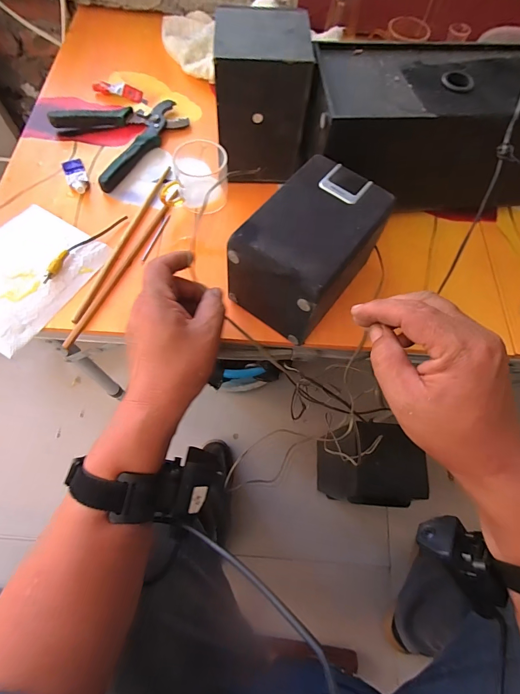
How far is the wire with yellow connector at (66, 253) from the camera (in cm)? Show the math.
Edges: (43, 282), (126, 215)
Actual span across the view ≈ 11.8 cm
Span in pixels = √((126 − 43)² + (282 − 215)²) = 107 px
Focal length ≈ 350 px
Depth = focal length × actual span ÷ span in pixels = 350 × 11.8 ÷ 107 = 38.6 cm
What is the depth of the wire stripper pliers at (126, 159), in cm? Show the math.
Edges: (100, 187), (188, 118)
Actual span across the view ≈ 14.6 cm
Span in pixels = √((188 − 100)² + (187 − 118)²) = 112 px
Depth = focal length × actual span ÷ span in pixels = 350 × 14.6 ÷ 112 = 45.6 cm
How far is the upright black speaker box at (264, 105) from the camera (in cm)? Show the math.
Edges: (265, 9), (259, 181)
Actual span across the view ≈ 19.3 cm
Span in pixels = √((265 − 259)² + (181 − 9)²) = 172 px
Depth = focal length × actual span ÷ span in pixels = 350 × 19.3 ÷ 172 = 39.3 cm
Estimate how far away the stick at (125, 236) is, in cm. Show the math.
Edges: (170, 166), (73, 323)
Actual span across the view ≈ 21.1 cm
Span in pixels = √((170 − 73)² + (323 − 166)²) = 185 px
Depth = focal length × actual span ÷ span in pixels = 350 × 21.1 ÷ 185 = 39.9 cm
